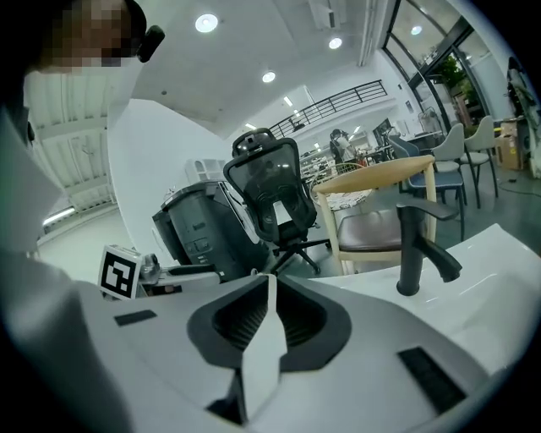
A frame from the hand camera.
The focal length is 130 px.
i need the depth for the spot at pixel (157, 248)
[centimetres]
89.7 cm

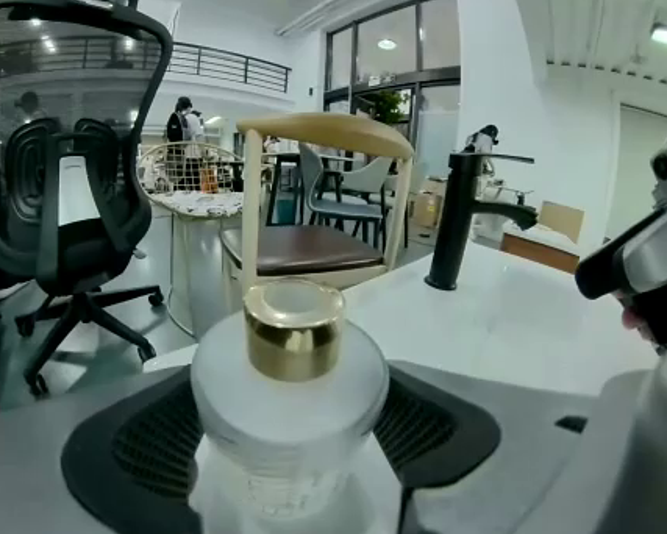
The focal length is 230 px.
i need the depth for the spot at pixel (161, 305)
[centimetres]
90.6 cm

